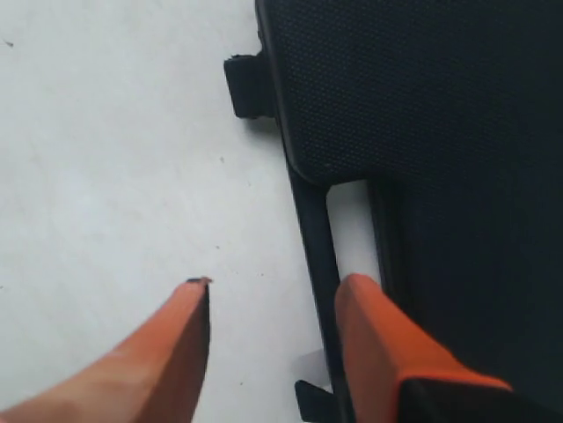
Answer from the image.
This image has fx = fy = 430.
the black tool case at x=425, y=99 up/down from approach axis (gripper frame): Up 0.05 meters.
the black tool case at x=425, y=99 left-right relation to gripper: Right.
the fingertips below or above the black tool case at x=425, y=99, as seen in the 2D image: Below.
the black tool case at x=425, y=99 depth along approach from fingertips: 0.07 meters.
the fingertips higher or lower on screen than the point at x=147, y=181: Lower.
